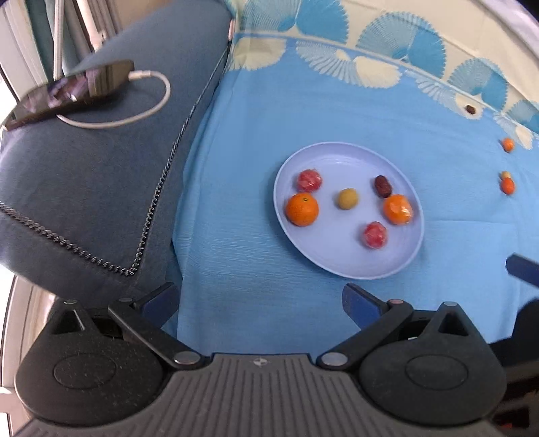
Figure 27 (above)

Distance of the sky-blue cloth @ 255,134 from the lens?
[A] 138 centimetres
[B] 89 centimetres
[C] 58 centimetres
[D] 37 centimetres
D
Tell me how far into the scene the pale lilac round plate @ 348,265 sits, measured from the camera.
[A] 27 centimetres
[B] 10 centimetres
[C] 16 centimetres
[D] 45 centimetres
A
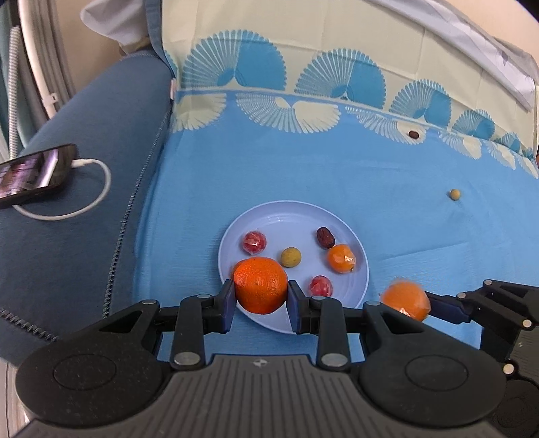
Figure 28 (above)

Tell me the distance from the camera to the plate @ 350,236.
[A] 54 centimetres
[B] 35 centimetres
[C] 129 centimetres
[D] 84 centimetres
B
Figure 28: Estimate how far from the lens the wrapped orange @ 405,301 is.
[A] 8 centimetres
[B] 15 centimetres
B
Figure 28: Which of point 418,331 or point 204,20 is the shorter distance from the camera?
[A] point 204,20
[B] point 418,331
B
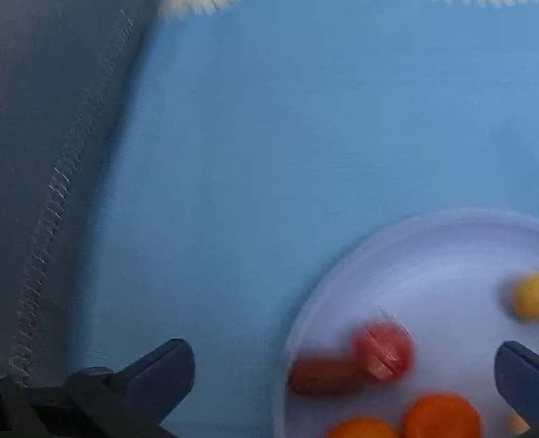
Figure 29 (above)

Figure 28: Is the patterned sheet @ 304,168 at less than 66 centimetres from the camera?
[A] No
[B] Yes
B
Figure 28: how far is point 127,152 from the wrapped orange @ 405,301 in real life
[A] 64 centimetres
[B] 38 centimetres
B
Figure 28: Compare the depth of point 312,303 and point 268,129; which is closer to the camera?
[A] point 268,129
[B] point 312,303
B
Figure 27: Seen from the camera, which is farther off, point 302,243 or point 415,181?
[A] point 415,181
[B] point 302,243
A
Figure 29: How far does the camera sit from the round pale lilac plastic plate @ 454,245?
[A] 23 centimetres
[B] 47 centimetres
A
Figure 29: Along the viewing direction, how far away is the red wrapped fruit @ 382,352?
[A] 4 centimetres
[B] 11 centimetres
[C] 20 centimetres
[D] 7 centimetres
C
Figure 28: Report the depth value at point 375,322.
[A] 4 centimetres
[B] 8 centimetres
B
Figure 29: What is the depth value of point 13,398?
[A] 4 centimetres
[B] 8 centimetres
B
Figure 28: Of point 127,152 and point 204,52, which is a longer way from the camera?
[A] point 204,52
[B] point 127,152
A
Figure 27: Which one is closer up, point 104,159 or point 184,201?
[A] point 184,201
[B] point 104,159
B
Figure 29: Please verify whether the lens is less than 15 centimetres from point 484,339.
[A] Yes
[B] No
B
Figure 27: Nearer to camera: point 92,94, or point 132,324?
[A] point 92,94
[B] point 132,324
B
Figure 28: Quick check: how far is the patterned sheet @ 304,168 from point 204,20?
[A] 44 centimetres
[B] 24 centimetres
A
